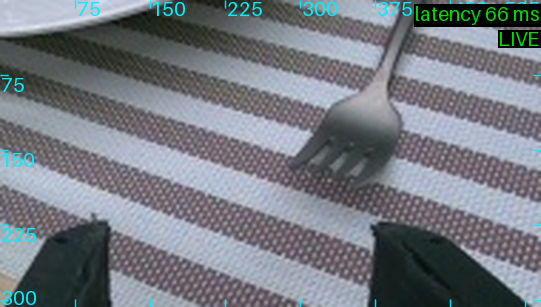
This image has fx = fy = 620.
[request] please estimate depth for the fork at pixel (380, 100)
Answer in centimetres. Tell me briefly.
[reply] Measured from the camera, the fork at pixel (380, 100) is 20.3cm away.
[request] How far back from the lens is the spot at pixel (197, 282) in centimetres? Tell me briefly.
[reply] The spot at pixel (197, 282) lies at roughly 16.4cm from the camera.
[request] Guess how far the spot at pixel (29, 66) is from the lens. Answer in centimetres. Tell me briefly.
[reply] The z-distance from the camera to the spot at pixel (29, 66) is 22.0cm.
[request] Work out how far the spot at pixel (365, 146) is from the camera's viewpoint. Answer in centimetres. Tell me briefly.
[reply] The spot at pixel (365, 146) has a depth from the camera of 19.0cm.
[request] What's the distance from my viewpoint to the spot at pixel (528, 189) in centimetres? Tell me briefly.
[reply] Looking through the camera, the spot at pixel (528, 189) is about 18.5cm away.
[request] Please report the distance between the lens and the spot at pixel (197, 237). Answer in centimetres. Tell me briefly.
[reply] The spot at pixel (197, 237) appears at a camera distance of 17.4cm.
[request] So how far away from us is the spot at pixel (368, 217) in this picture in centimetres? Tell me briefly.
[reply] The z-distance from the camera to the spot at pixel (368, 217) is 17.8cm.
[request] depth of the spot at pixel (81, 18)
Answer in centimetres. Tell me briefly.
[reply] The spot at pixel (81, 18) lies at roughly 17.9cm from the camera.
